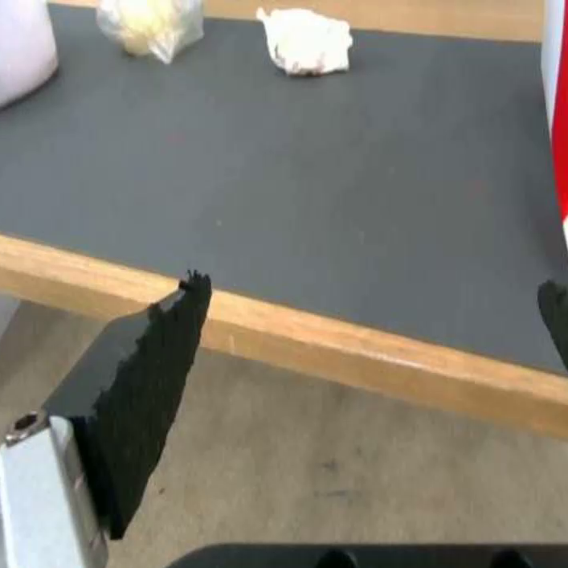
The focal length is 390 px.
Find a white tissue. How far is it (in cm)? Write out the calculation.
Location: (308, 42)
Edge pixels: (266, 41), (352, 44)
Span in pixels = √((352 - 266)² + (44 - 41)²) = 86 px
True span ≈ 8.9 cm
Distance = focal length × true span / span in pixels = 390 × 8.9 / 86 = 40.4 cm
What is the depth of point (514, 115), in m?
0.36
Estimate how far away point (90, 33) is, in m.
0.51
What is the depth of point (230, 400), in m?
1.07
